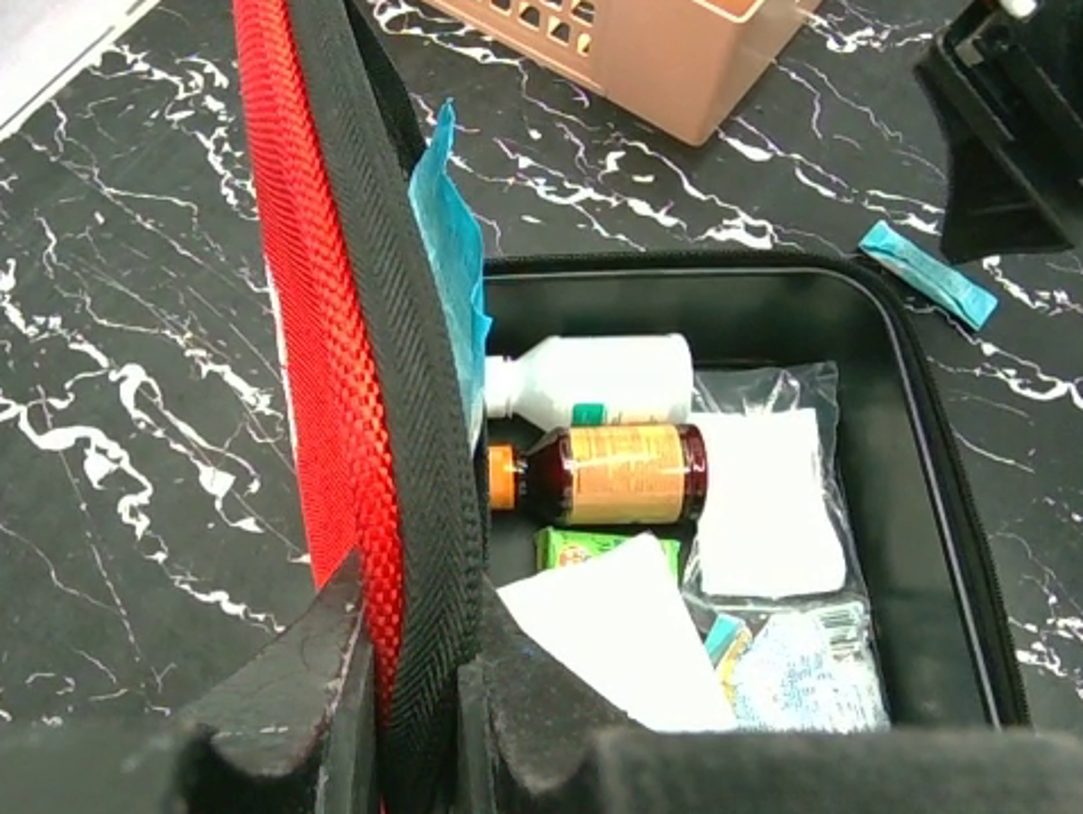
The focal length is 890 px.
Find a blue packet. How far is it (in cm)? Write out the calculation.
Position in the image: (896, 255)
Endpoints: (866, 234), (989, 316)
Size in the image = √((989 − 866)² + (316 − 234)²) = 148 px
Actual size ≈ 7.4 cm
Distance from the camera = focal length × actual size ÷ size in the image = 890 × 7.4 ÷ 148 = 44.5 cm
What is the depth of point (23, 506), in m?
0.441
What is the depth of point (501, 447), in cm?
39.7
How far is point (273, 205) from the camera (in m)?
0.119
